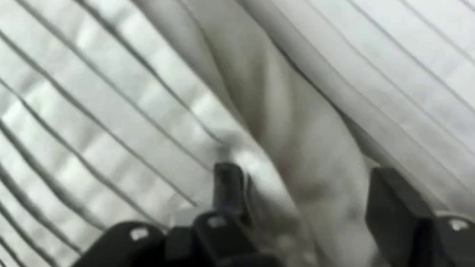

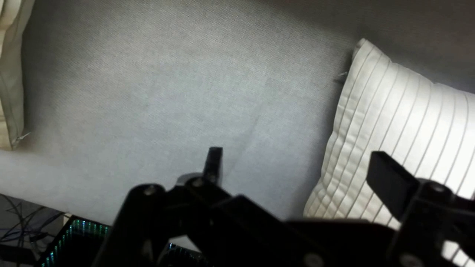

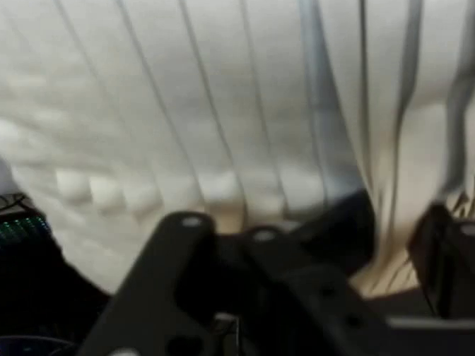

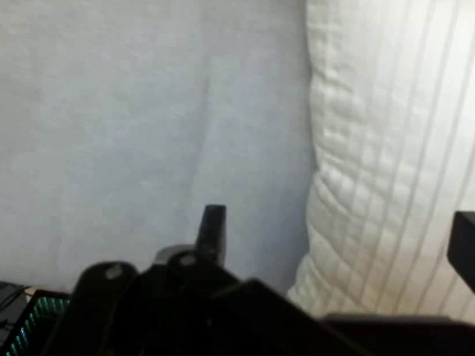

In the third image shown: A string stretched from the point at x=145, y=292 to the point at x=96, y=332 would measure 1.3 cm.
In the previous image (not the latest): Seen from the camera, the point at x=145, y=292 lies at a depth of 10.5 cm.
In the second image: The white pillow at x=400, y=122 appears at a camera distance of 28.9 cm.
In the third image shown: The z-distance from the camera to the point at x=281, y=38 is 12.9 cm.
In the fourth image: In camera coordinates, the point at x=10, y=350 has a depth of 99.9 cm.
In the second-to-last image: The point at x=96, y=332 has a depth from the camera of 9.5 cm.
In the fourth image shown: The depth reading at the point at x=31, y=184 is 44.2 cm.
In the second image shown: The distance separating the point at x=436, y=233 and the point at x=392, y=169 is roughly 5.5 cm.
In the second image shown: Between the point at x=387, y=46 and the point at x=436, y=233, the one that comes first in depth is the point at x=436, y=233.
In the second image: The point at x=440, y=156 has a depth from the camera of 27.8 cm.
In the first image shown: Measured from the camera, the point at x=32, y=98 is 18.2 cm away.
